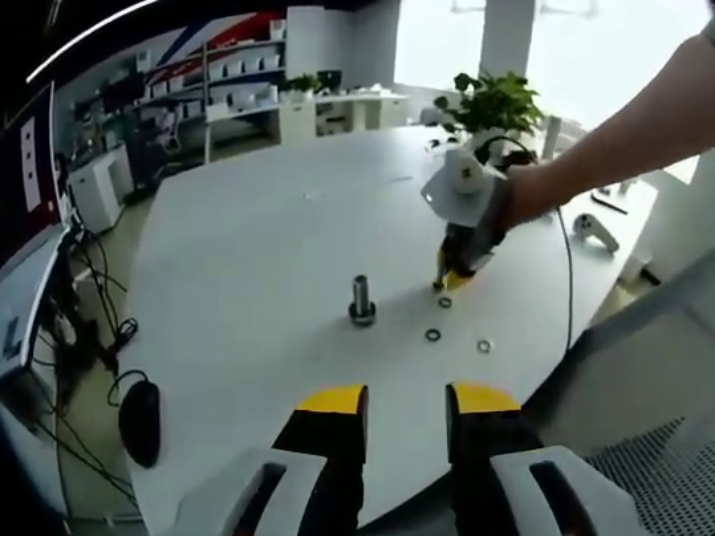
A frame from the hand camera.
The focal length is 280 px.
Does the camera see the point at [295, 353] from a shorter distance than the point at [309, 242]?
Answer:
yes
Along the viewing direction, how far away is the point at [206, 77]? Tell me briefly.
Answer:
Looks like 359.4 cm.
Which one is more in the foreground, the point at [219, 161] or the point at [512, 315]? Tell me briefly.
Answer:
The point at [512, 315] is nearer the lens.
